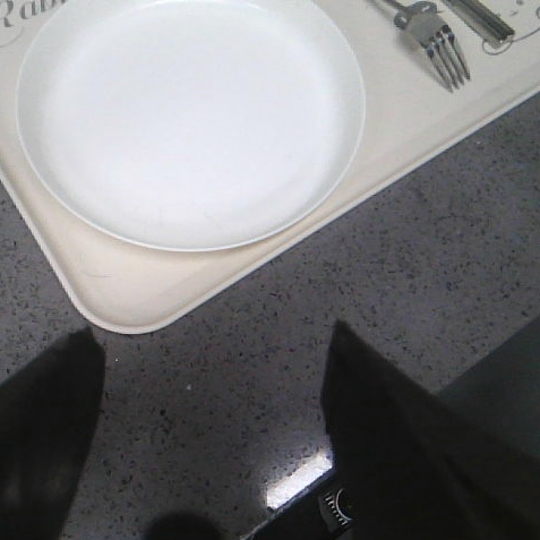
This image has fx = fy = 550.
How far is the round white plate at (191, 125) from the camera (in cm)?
29.0
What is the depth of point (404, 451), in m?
0.083
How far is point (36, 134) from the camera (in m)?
0.296
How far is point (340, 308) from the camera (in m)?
0.274
